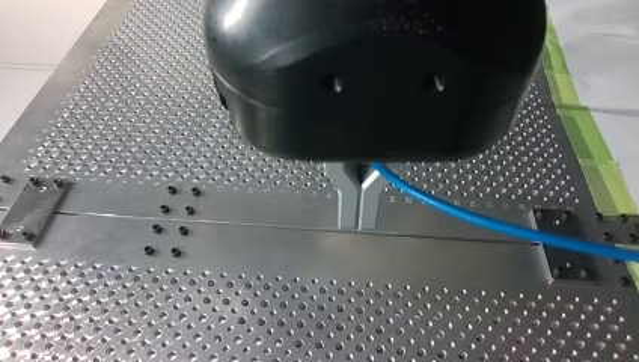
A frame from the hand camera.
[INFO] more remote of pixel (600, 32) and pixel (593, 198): Pixel (600, 32).
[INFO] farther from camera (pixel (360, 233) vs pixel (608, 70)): Pixel (608, 70).
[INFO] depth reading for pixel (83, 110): 67.1 centimeters.
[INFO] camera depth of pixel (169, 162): 60.8 centimeters.
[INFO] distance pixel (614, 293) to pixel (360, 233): 28.0 centimeters.
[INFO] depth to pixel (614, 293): 49.5 centimeters.
